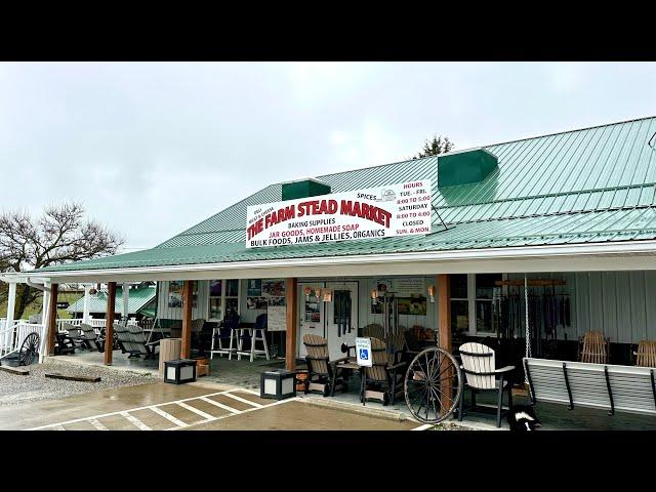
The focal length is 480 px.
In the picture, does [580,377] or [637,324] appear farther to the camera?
[637,324]

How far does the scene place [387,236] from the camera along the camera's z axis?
27.7 ft

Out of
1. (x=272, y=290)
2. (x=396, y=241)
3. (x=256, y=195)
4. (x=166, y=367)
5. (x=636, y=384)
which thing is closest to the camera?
(x=636, y=384)

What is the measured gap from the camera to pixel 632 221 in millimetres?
6531

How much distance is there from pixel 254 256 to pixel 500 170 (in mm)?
6502

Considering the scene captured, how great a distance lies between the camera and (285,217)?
32.8ft

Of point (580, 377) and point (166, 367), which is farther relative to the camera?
point (166, 367)

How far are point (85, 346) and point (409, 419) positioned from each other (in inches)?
496

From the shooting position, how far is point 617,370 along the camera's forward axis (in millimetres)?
5898

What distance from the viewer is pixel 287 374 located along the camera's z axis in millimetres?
8672

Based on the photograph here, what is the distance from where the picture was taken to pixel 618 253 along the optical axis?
5.41 meters

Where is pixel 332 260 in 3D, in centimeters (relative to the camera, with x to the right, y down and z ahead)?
(8, 25, 799)

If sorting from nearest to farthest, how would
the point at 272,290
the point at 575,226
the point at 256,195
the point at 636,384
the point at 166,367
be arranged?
the point at 636,384, the point at 575,226, the point at 166,367, the point at 272,290, the point at 256,195

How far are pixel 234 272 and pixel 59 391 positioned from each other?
4137 millimetres

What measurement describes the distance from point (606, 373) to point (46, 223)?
29.8 meters

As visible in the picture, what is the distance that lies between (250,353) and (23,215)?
2126 centimetres

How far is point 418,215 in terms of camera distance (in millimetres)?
8156

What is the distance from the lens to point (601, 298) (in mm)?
8812

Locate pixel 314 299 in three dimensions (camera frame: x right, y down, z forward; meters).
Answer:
(-0.37, 1.45, 12.88)

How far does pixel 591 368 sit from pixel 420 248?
2670mm

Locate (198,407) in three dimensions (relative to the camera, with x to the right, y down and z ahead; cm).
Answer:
(-217, 270, 801)

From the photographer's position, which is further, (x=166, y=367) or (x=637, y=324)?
(x=166, y=367)

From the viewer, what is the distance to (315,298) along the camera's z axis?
42.1ft
